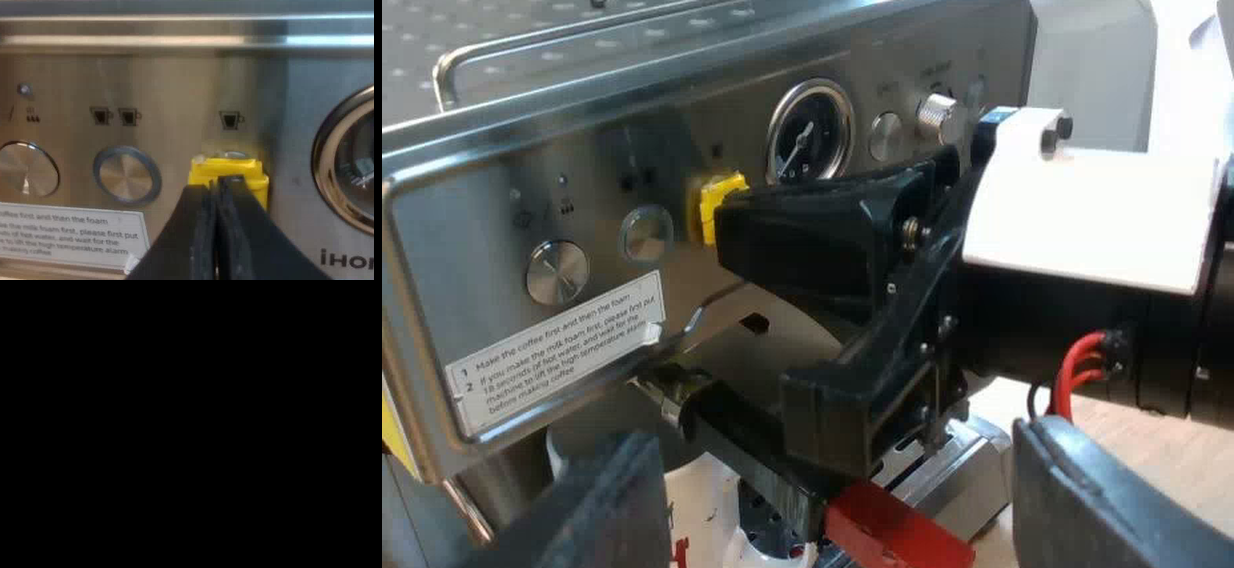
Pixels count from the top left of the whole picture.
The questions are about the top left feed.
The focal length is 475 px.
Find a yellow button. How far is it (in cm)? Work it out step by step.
Position in the image: (242, 170)
Opposite edges: (191, 161), (268, 186)
Size in the image = sqrt((268 - 191)**2 + (186 - 161)**2) = 81 px
Physical size ~ 2.0 cm
Depth = focal length * physical size / size in the image = 475 * 2.0 / 81 = 11.7 cm
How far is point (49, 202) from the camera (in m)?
0.14
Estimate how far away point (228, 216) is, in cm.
9.9
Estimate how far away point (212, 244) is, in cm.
9.8
